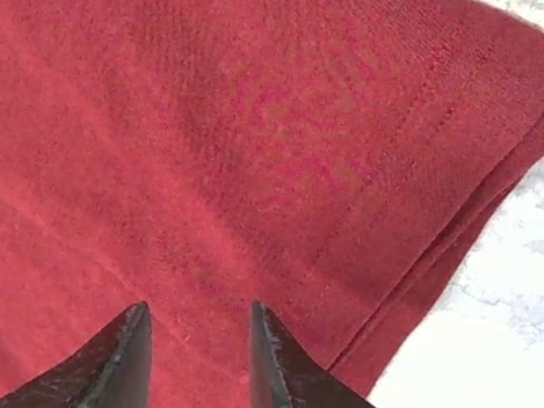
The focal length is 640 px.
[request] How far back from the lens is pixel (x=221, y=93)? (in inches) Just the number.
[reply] 6.6
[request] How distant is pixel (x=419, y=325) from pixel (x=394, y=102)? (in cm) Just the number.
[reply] 6.4
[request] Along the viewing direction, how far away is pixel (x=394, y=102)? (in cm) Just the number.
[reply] 15.2
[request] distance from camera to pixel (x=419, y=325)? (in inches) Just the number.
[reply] 7.1
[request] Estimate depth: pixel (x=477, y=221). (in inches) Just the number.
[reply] 6.3
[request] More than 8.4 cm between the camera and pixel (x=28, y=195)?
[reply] Yes
